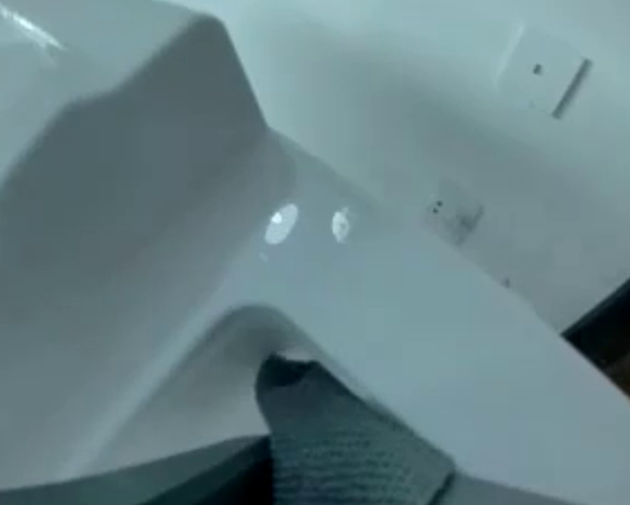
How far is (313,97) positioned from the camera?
2.016 feet

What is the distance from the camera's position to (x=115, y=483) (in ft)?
0.196

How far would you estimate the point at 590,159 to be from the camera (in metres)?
0.379

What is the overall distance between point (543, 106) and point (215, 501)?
0.529 m

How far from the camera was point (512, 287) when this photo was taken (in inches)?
21.16

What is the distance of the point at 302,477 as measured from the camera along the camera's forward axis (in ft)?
0.277

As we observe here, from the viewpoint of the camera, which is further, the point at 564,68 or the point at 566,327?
the point at 566,327

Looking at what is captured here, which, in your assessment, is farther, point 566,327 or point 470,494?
point 566,327

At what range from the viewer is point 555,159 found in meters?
0.411

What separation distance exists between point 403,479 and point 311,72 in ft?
2.134

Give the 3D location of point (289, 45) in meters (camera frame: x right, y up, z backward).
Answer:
(-0.045, 0.395, -0.589)

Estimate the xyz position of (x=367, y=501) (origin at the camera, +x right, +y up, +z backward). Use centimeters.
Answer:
(1.3, -6.0, -7.0)

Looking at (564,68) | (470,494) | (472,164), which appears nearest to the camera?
(470,494)

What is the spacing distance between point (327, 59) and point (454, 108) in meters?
0.242

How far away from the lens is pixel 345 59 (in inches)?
21.21

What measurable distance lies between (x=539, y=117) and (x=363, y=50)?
0.291 m

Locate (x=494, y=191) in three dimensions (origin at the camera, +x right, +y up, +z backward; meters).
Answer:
(0.278, 0.096, -0.489)

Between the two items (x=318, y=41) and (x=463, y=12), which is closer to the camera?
(x=463, y=12)

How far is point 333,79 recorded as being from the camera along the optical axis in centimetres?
57.1

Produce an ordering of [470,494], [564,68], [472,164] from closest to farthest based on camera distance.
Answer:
[470,494], [564,68], [472,164]

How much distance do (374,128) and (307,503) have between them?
0.578m

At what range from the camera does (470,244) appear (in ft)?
1.822

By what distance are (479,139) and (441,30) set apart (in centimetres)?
16.8
